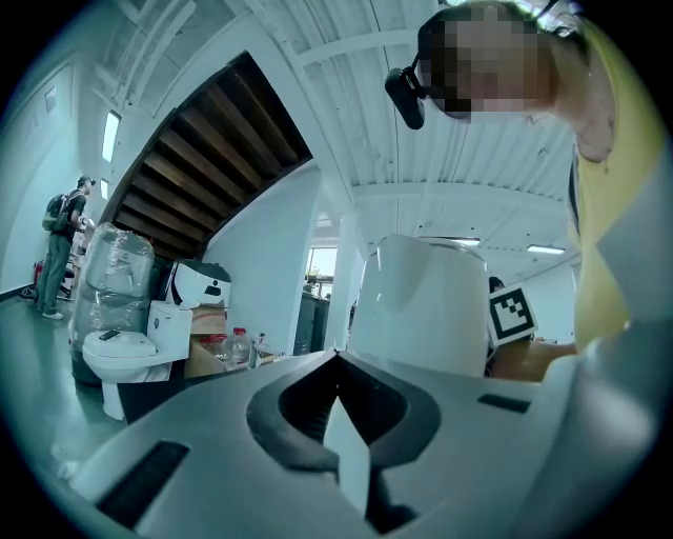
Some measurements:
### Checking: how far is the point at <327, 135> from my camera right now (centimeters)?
126.1 centimeters

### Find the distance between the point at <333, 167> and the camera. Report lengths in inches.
64.0 inches

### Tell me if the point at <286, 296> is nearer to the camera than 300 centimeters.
yes

